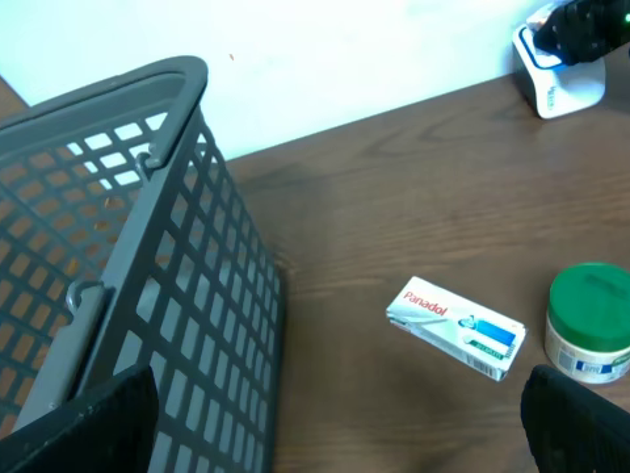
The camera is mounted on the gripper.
**Question:** Looking at this photo, would you say the spot at (x=236, y=447) is nearer to the camera than the spot at (x=276, y=105)?
**Answer:** yes

**Question:** Looking at this photo, would you say the spot at (x=49, y=318) is nearer to the camera than the spot at (x=622, y=301)?
**Answer:** no

**Question:** Looking at this photo, would you say the spot at (x=479, y=448) is nearer to the camera than the spot at (x=498, y=206)?
**Answer:** yes

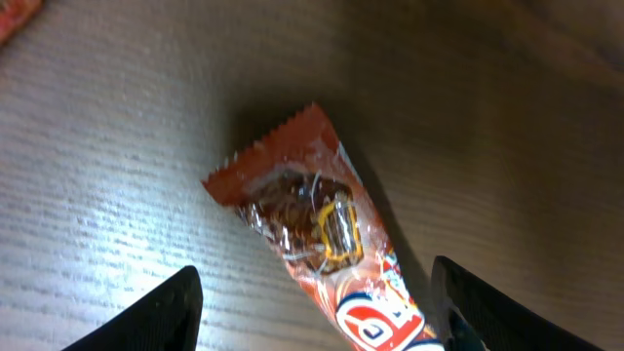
**Question:** Looking at this photo, would you say the spot at (x=466, y=175) is nearer to the camera than the spot at (x=131, y=121)?
**Answer:** no

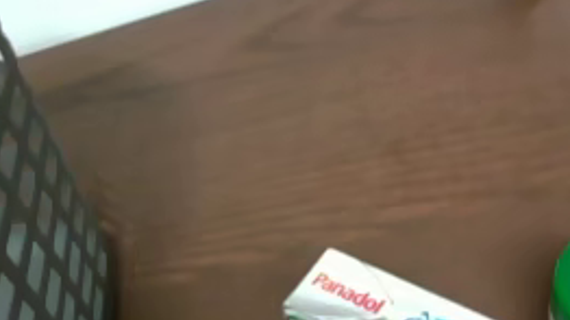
**Question:** Looking at this photo, would you say the spot at (x=490, y=125) is nearer to the camera than the spot at (x=481, y=318)?
**Answer:** no

